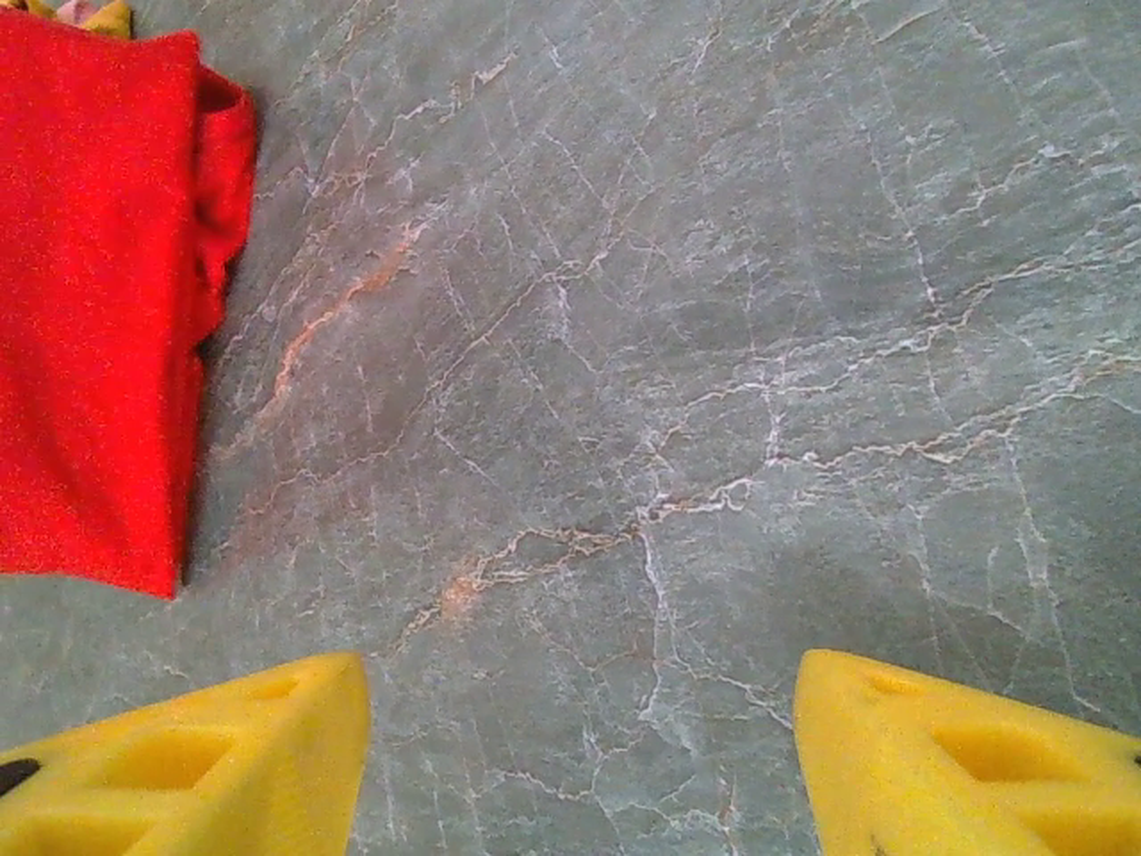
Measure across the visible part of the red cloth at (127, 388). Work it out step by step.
Actual size ~ 20.1 cm
Opposite edges: (127, 43), (127, 587)
Size in the image = 587 - 43 = 544 px
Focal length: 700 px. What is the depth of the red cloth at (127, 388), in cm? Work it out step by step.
Depth = focal length * actual size / size in the image = 700 * 20.1 / 544 = 25.9 cm
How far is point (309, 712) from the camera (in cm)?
7.5
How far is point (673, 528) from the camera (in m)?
0.146
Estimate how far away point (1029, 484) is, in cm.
10.8
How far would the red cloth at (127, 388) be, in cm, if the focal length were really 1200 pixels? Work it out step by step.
Depth = focal length * actual size / size in the image = 1200 * 20.1 / 544 = 44.3 cm
